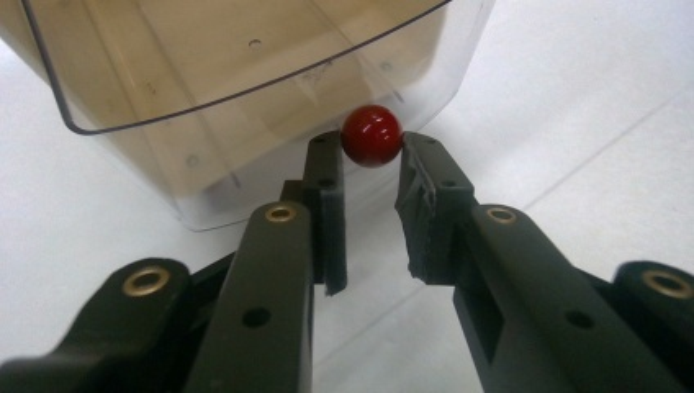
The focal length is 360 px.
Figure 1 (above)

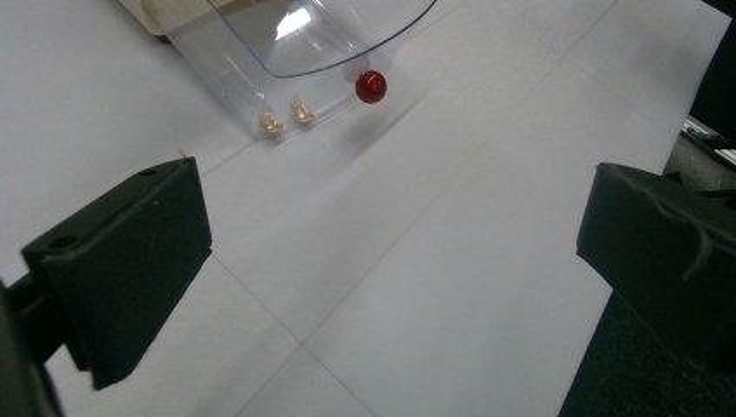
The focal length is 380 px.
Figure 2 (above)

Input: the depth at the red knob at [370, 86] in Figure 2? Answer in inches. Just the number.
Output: 7.8
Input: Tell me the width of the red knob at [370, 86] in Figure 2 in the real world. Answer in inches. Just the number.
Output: 0.7
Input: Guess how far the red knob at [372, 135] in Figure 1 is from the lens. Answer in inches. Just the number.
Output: 4.6
